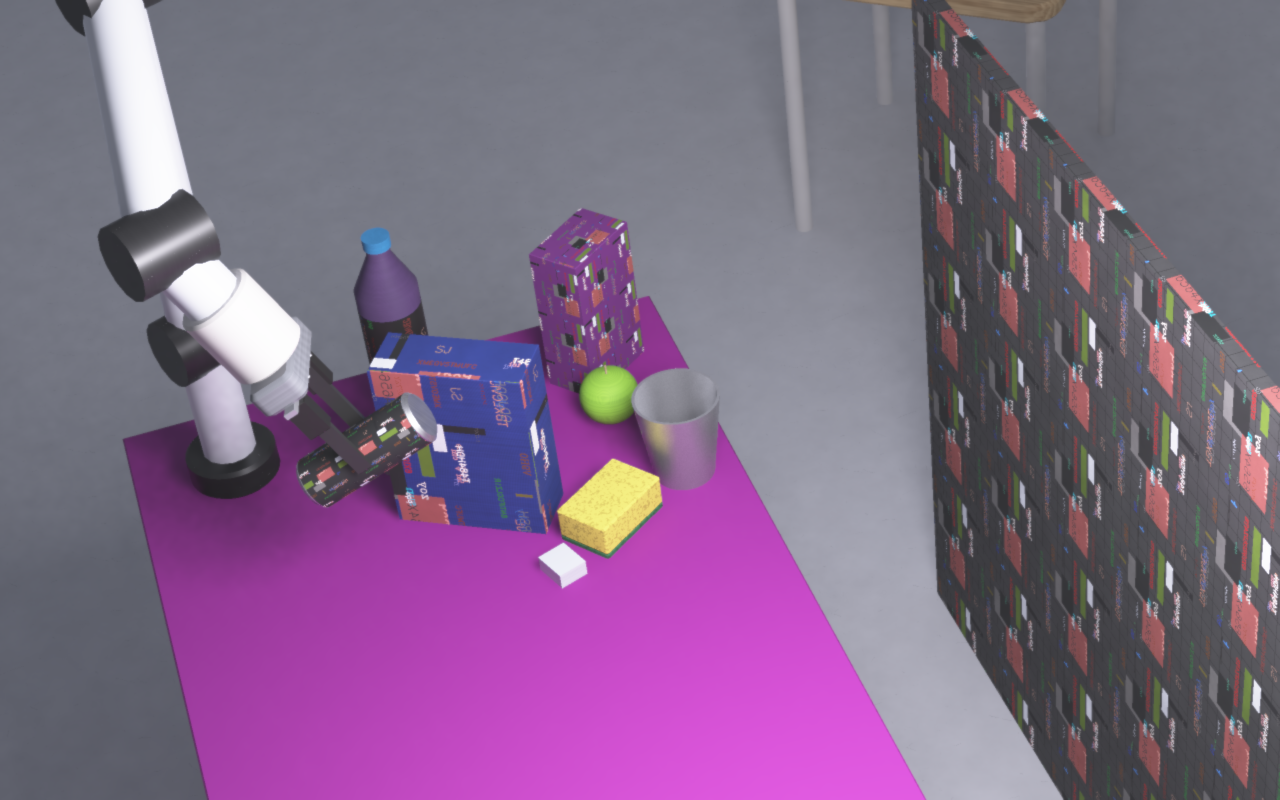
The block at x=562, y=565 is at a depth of two hundred forty-seven centimetres.
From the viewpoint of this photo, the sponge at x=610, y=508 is two hundred forty-nine centimetres away.
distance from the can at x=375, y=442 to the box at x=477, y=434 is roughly seventeen centimetres
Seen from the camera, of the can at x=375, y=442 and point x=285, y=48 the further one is point x=285, y=48.
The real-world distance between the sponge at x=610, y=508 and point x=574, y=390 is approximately twenty-five centimetres.
